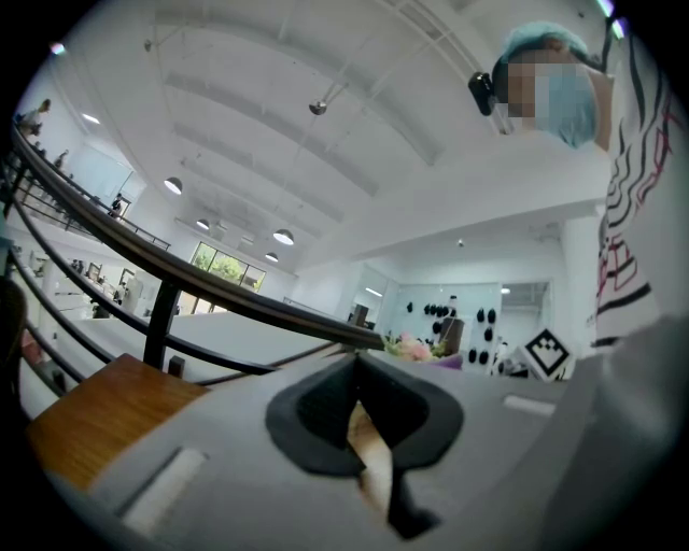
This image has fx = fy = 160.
- lens-to-pixel (422, 281) distance: 4.63 m
- pixel (477, 249) depth: 3.65 m
- line length pixel (349, 234) to pixel (422, 281): 2.59 m
- 3D distance between pixel (245, 263) and pixel (366, 186): 5.08 m
- pixel (318, 326) depth from viewpoint: 0.58 m
- measured depth of pixel (245, 263): 5.55 m
- which nearer pixel (298, 349) vs pixel (366, 186): pixel (298, 349)
